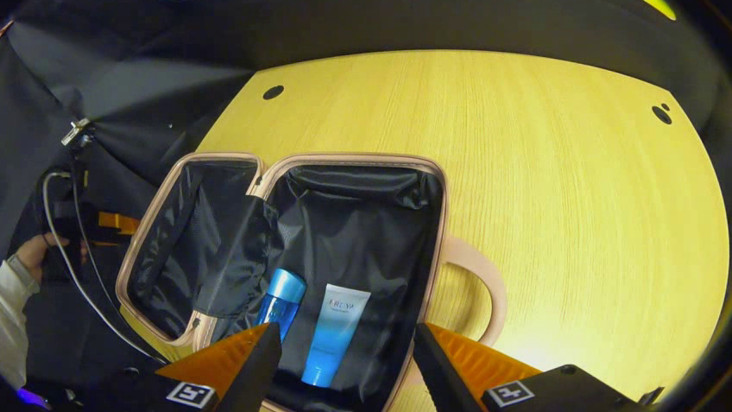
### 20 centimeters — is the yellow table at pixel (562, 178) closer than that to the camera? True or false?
false

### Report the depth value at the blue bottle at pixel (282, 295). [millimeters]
305 millimeters

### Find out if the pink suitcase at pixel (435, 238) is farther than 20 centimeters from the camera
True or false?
true

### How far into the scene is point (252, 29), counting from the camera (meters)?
0.407 meters

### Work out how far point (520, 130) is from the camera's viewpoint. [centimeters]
34.7 centimeters

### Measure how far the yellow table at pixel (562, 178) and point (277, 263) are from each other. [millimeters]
413 millimeters

